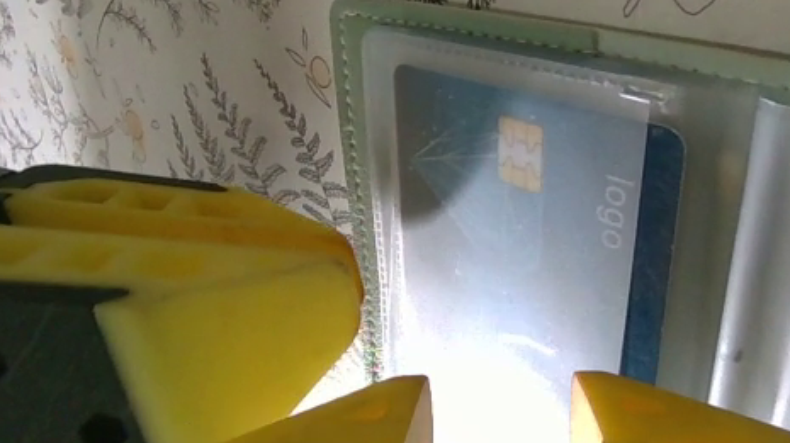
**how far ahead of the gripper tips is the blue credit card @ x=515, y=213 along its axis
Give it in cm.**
Approx. 3.1 centimetres

